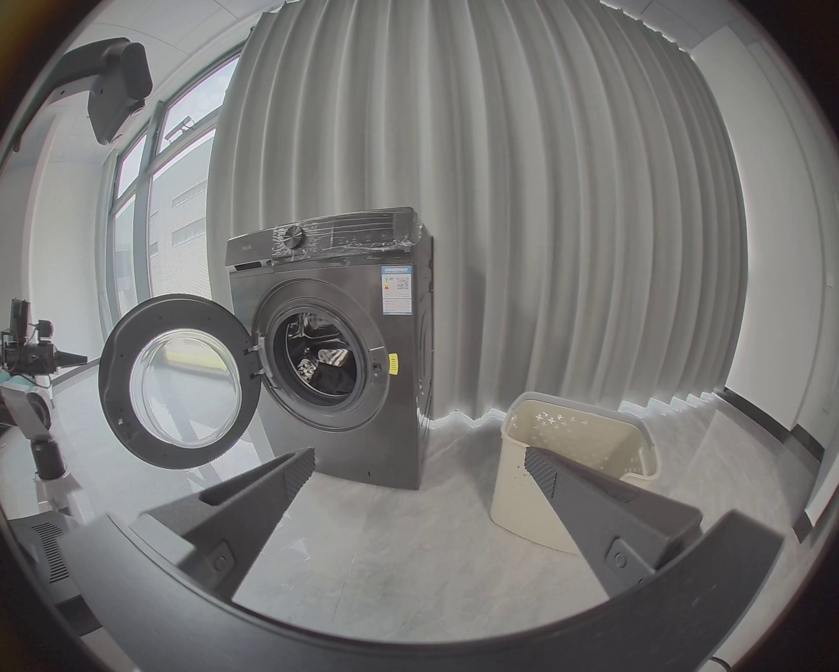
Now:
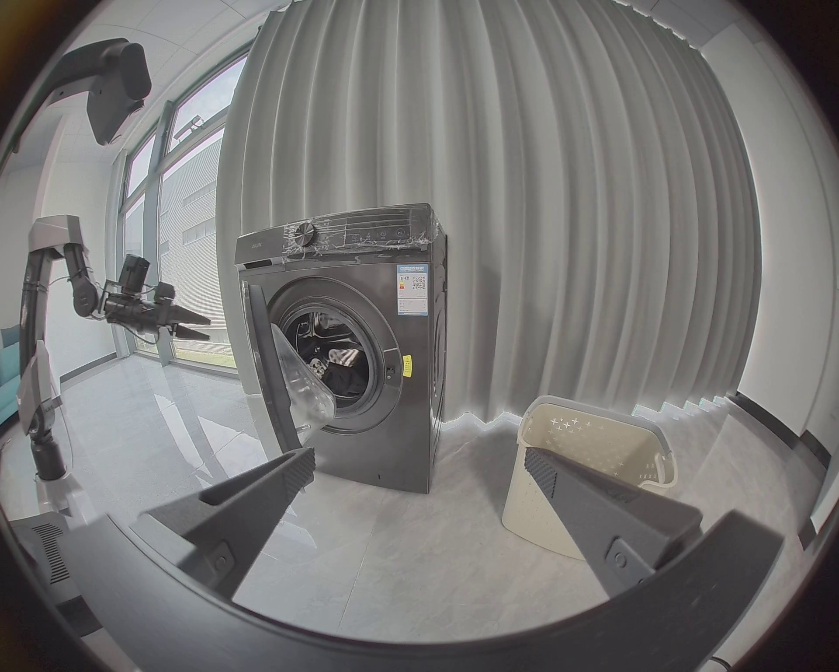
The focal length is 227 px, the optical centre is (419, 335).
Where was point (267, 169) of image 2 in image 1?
[257, 172]
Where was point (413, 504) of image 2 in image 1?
[403, 501]
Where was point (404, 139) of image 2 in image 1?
[392, 143]
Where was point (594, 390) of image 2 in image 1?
[580, 387]
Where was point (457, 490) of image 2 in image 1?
[446, 486]
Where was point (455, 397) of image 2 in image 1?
[444, 395]
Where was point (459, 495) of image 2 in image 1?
[448, 490]
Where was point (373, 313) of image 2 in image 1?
[360, 313]
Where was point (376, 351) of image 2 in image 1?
[363, 350]
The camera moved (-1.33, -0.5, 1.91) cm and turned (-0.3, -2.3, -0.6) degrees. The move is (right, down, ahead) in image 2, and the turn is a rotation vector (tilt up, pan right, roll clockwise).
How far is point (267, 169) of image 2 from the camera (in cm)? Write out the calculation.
Same point in image 1: (257, 172)
Lens distortion: too large to triangulate
Estimated depth ≈ 82.1 cm
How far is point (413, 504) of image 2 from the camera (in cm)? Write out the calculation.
Same point in image 1: (403, 501)
Lens distortion: too large to triangulate
Estimated depth ≈ 62.8 cm
